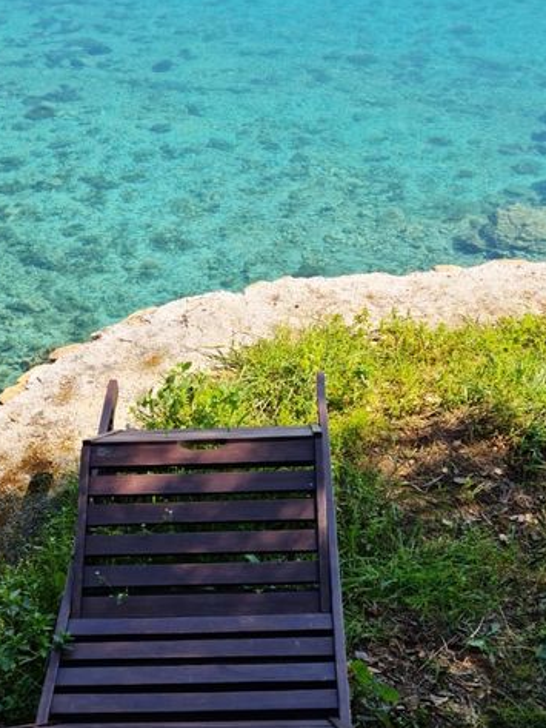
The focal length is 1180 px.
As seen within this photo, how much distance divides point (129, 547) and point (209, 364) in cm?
209

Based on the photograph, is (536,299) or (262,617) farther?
(536,299)

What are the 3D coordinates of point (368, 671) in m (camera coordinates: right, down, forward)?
(0.32, 1.02, 3.89)

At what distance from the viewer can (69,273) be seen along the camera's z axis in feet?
28.7

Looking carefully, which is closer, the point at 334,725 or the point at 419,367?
the point at 334,725

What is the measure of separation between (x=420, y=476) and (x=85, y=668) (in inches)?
78.8

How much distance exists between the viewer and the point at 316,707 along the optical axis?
3.12 meters

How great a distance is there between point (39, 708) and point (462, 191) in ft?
24.3

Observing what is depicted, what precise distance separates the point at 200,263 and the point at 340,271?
3.45ft

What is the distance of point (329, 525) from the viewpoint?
149 inches

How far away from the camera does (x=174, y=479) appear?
404 cm

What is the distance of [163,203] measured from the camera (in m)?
9.70

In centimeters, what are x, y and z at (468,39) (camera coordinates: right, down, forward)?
(202, -336, 1259)

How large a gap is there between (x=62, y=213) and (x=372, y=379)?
4732 mm

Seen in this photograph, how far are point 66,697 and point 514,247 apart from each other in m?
6.52

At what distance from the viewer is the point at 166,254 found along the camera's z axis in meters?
9.03

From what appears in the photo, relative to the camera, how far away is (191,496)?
13.9 ft

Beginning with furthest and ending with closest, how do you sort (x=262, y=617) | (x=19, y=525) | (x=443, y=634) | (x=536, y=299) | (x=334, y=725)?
(x=536, y=299)
(x=19, y=525)
(x=443, y=634)
(x=262, y=617)
(x=334, y=725)

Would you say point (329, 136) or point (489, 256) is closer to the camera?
point (489, 256)

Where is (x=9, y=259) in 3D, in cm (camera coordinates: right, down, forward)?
(-197, -78, 888)

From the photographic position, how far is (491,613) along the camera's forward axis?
421cm

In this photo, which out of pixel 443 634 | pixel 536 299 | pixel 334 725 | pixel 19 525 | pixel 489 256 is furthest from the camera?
pixel 489 256

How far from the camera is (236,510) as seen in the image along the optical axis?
4.02 meters
